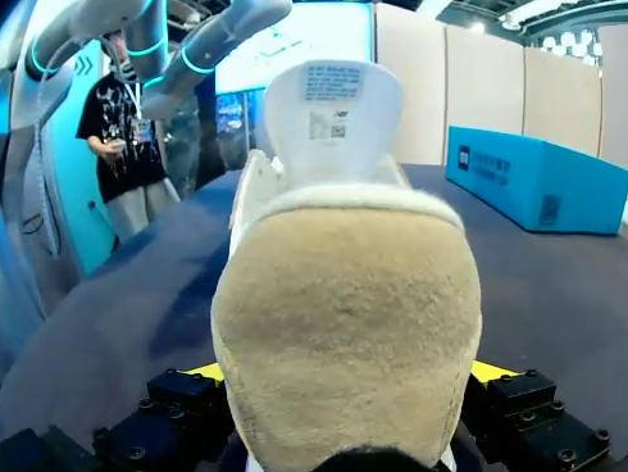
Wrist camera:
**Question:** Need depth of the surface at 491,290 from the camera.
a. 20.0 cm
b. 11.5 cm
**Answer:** a

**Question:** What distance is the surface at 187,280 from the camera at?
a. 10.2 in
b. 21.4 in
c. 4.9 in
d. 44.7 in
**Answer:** a

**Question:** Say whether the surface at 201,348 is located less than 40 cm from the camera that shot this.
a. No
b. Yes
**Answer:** b

